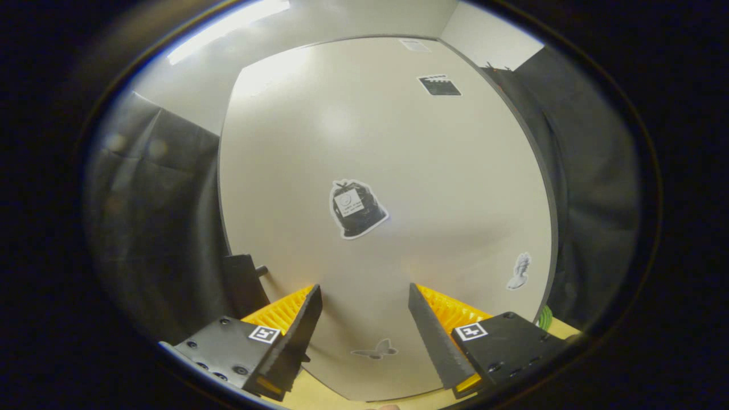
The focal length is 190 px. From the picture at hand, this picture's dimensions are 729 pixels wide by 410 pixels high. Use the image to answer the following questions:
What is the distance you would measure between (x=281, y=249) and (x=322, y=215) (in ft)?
0.17

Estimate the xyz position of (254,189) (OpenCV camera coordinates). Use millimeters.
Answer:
(-106, -24, 148)

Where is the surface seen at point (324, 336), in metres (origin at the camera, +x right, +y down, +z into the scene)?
(-0.043, 0.137, 0.137)

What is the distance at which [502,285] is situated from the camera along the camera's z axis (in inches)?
5.09

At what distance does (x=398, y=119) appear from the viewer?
0.468ft

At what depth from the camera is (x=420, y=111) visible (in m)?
0.14

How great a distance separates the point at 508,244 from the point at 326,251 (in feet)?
0.52

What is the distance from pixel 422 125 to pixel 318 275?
170mm

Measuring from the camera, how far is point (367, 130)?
144mm

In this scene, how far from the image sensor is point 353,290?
0.14 meters

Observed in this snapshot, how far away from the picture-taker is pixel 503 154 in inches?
5.32

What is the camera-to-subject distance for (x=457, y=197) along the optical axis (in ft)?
0.45

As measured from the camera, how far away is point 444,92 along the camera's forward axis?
142mm

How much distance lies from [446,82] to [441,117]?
6.9cm

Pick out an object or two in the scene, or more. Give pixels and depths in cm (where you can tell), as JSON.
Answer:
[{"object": "pale shoe cabinet door", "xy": [398, 142], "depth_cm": 14.1}, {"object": "small grey butterfly", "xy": [379, 351], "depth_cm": 13.3}, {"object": "green cable", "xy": [546, 318]}, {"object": "short peg", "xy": [262, 270], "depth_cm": 13.9}]
